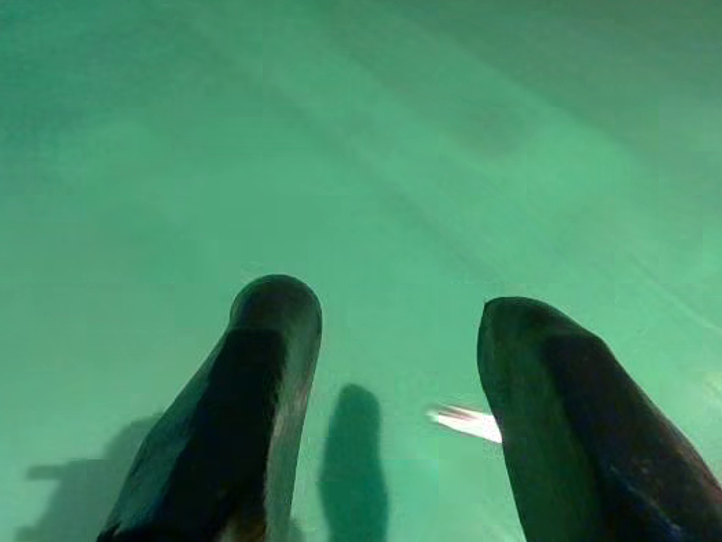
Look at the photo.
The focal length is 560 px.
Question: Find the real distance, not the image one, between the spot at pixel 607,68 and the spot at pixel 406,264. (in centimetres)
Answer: roughly 24.0 cm

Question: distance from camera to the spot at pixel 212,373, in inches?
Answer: roughly 2.8 in

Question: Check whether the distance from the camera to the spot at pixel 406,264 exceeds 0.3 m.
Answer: no

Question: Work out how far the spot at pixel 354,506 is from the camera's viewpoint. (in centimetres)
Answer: roughly 19.5 cm

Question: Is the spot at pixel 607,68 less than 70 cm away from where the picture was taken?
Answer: yes

